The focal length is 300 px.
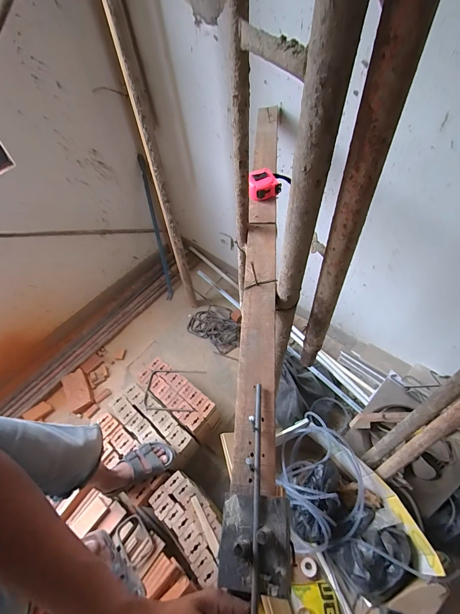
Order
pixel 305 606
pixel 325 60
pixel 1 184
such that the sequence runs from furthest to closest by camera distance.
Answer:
1. pixel 1 184
2. pixel 305 606
3. pixel 325 60

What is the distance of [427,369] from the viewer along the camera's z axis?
1197 mm

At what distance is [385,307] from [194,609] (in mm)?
1145

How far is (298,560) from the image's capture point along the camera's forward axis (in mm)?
1048

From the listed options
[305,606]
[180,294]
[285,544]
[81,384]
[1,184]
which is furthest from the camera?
[180,294]

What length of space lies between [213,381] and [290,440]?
474 millimetres

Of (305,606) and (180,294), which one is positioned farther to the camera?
(180,294)

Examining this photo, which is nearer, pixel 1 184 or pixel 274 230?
pixel 274 230

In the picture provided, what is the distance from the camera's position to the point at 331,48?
0.826 ft

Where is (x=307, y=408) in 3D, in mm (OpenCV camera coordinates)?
(305, 400, 1196)

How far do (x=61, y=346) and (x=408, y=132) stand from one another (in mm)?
1705

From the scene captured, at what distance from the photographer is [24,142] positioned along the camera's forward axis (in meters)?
1.114

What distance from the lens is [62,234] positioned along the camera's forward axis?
4.212 ft

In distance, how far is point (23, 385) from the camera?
1.463 m

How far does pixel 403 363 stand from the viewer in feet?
4.133

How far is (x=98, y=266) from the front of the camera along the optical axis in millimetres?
1567

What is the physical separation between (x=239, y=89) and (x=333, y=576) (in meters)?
1.406

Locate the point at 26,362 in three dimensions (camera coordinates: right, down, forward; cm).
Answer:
(-101.3, 27.7, 150.6)

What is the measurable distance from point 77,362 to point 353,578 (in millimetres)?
1426

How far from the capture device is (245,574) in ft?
1.113

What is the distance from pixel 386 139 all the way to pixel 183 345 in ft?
4.560

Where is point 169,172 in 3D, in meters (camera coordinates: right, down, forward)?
(-0.317, -0.700, 1.571)

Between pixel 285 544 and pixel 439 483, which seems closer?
pixel 285 544
